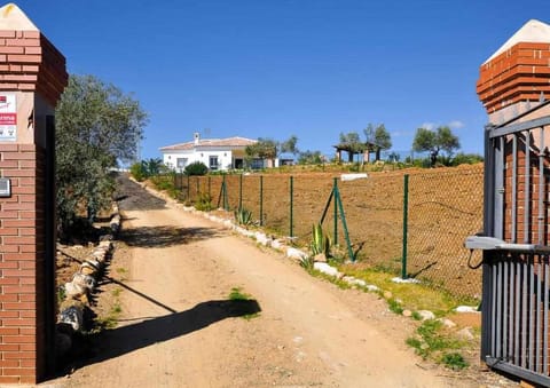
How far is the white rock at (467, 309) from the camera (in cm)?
652.7
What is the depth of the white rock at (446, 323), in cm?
607.6
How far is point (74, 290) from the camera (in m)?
7.289
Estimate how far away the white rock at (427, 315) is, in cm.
650.0
